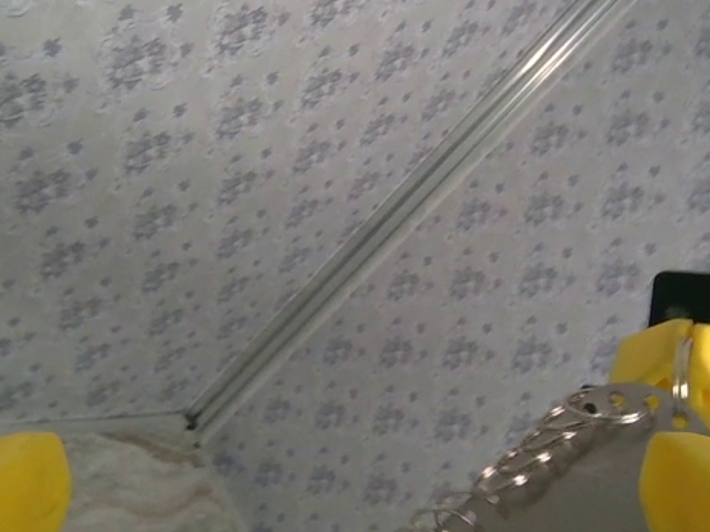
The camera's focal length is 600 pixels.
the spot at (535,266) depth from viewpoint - 716 millimeters
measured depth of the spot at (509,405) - 710 millimeters
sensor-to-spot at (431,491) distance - 741 millimeters
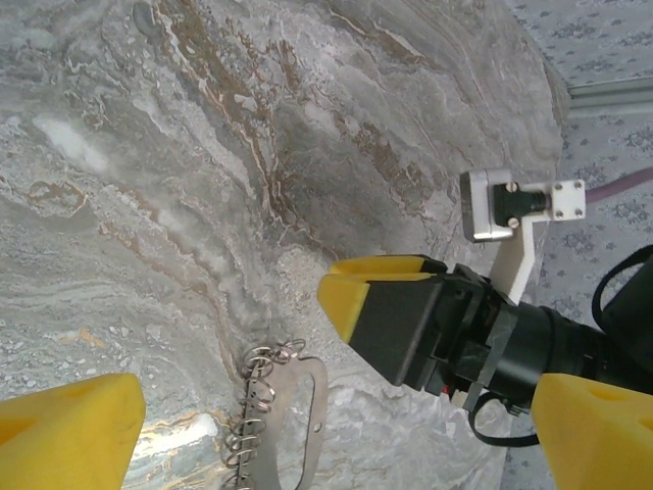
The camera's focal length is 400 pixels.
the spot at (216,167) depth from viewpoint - 234 millimeters
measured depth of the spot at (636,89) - 622 millimeters
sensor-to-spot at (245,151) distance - 245 millimeters
